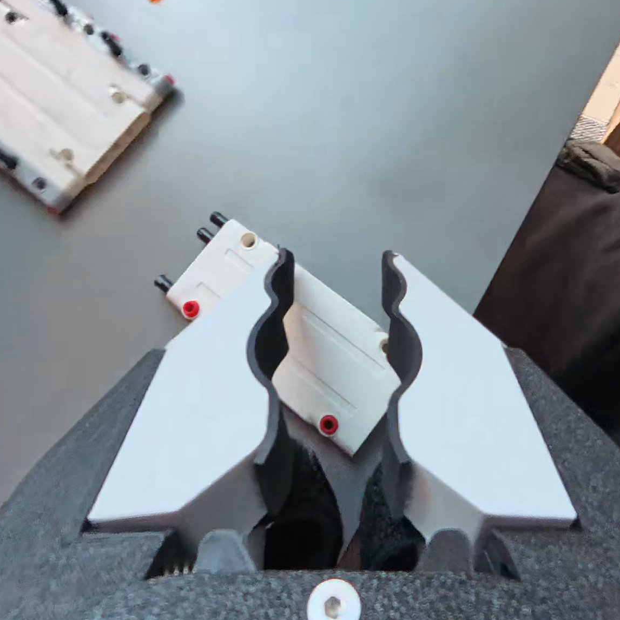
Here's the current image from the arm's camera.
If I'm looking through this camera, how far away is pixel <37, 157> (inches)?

7.4

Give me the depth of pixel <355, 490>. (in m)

0.144

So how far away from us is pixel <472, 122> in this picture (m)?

0.163

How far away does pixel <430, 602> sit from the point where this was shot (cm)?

5.0

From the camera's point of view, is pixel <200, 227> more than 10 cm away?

yes

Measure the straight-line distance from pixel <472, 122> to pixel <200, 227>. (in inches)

4.5

